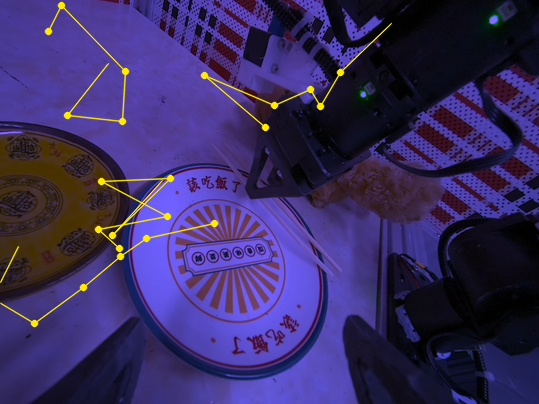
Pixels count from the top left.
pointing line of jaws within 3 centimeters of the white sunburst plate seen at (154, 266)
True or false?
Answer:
False
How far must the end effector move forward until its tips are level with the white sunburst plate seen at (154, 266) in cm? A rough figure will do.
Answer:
8 centimeters
